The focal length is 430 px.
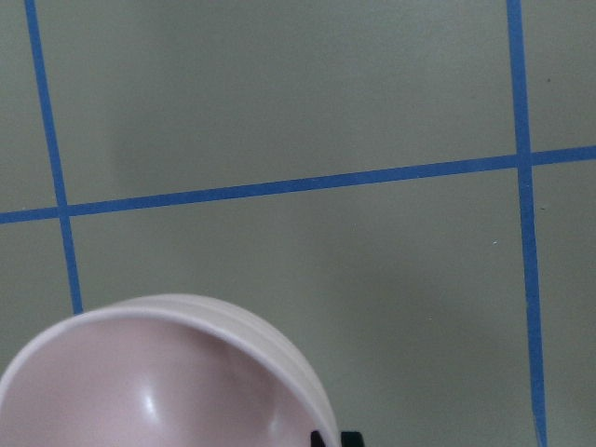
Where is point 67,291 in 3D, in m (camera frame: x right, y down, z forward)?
(-0.214, 0.065, 0.397)

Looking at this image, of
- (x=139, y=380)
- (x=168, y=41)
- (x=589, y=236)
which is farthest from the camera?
(x=168, y=41)

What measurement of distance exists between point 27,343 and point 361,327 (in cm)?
31.7

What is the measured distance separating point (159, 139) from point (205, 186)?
0.06m

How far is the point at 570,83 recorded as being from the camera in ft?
1.04

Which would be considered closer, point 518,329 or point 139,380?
point 139,380

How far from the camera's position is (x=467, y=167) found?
1.097 feet

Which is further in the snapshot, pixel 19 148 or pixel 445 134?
pixel 19 148

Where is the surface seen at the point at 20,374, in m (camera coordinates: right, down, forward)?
(-0.108, 0.059, 0.166)

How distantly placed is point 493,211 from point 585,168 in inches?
2.87

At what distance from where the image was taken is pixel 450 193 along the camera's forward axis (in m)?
0.34

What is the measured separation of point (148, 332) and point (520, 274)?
28.0 cm

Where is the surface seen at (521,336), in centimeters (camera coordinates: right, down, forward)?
(17.7, 9.1, 34.0)

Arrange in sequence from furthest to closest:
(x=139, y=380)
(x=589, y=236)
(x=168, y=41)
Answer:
(x=168, y=41) → (x=589, y=236) → (x=139, y=380)

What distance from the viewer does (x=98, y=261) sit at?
0.39 meters

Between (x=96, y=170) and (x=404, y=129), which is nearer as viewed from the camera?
(x=404, y=129)

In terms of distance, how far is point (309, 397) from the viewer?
0.16 m

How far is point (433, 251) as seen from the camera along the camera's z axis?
344 millimetres

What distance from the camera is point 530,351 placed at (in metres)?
0.34

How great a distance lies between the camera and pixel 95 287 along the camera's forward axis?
39.3cm

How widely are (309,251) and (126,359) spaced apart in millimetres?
192

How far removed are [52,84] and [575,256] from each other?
459 mm

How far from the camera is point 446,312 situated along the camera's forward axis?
34.7cm
